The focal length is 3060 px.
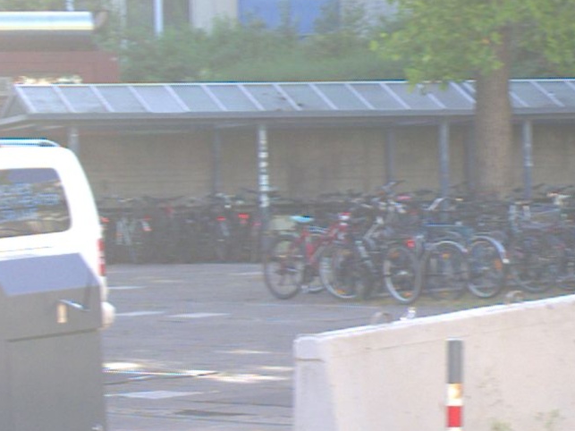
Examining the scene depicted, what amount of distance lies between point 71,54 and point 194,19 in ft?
47.0

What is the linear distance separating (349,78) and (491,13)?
1288 cm

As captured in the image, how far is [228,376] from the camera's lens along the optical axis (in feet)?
77.6

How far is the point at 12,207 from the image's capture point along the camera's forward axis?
2402 cm

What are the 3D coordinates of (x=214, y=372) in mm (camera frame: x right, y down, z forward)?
(-574, 1222, 23945)

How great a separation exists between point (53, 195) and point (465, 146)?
27.7 meters

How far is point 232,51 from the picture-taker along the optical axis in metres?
57.1

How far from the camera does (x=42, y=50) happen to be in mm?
50624

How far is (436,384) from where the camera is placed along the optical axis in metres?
13.7

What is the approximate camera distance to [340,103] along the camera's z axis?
158 ft

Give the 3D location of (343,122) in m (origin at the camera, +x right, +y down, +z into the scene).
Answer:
(0.94, -1.53, 50.93)

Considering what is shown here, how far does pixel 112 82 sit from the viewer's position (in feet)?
158

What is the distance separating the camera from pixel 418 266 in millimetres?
32520

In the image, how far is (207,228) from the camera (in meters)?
48.9

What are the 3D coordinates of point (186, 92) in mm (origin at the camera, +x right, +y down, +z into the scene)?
(-1589, -1916, 47985)
